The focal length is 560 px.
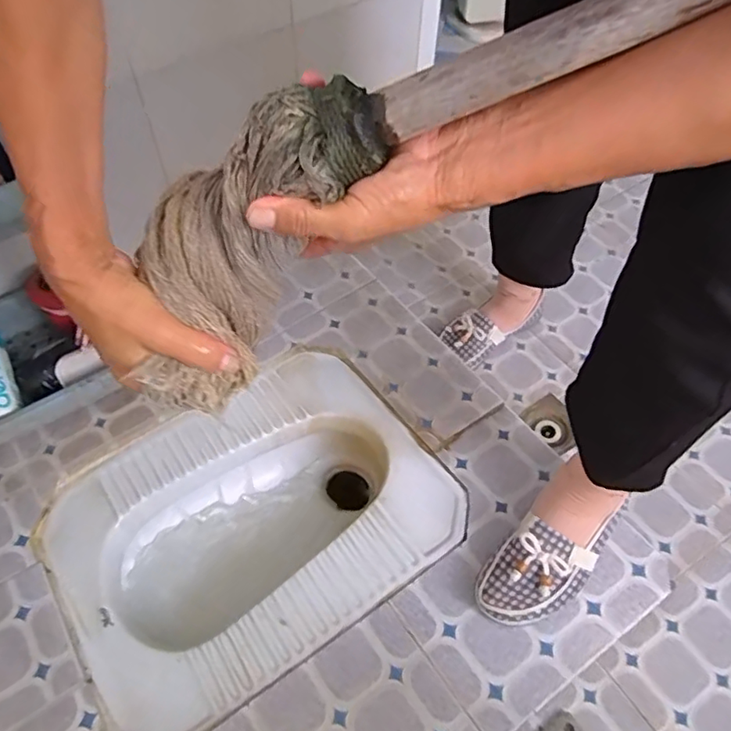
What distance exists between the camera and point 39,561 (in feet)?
2.26

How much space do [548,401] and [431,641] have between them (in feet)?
1.52

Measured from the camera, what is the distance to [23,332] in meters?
0.88

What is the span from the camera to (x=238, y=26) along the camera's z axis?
82.6 cm

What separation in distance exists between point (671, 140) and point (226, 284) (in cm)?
25.8

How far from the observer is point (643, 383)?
1.588 ft

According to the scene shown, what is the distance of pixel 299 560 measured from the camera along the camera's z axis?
80.9 cm

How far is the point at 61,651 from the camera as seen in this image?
0.62 metres

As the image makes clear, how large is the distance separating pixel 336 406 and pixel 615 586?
420 mm

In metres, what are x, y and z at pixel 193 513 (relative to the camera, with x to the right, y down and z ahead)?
(-0.254, 0.219, 0.812)

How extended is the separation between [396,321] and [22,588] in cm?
63.1

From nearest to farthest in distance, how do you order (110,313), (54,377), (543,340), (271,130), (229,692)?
(271,130) < (110,313) < (229,692) < (54,377) < (543,340)

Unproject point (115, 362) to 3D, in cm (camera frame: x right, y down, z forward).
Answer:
(-16.4, -0.2, 36.0)

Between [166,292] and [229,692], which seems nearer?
[166,292]

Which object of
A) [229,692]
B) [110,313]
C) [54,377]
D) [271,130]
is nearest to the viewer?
[271,130]

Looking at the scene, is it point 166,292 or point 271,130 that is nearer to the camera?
point 271,130

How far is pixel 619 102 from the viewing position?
0.29m

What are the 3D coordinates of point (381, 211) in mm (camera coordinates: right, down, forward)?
(9, -88, 329)

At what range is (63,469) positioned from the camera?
0.76m

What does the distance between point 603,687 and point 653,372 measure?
1.506 feet

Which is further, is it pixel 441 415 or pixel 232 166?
pixel 441 415

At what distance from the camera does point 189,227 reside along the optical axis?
354 millimetres

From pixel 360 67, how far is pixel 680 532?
2.947ft
